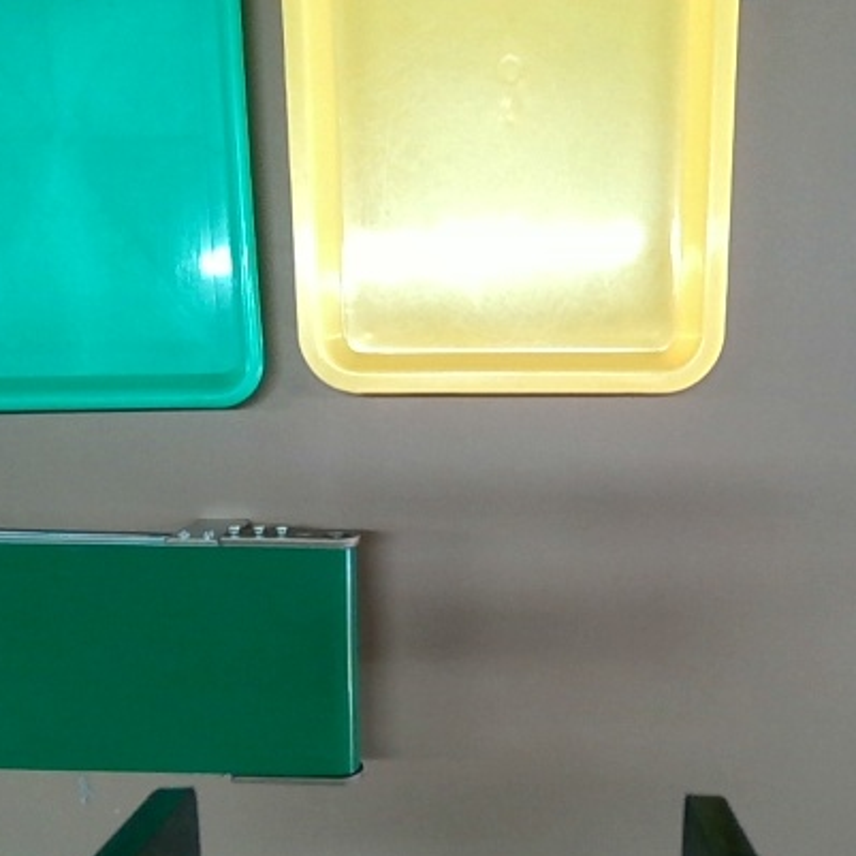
sideways + vertical offset from gripper axis to the tray near x=509, y=163
(A) 1.8 centimeters to the right, then 23.7 centimeters down
(B) 1.8 centimeters to the right, then 23.7 centimeters up
B
Would the gripper still be short of the tray near x=509, y=163 after advancing 50 centimeters in the direction it points?
(A) No
(B) Yes
A
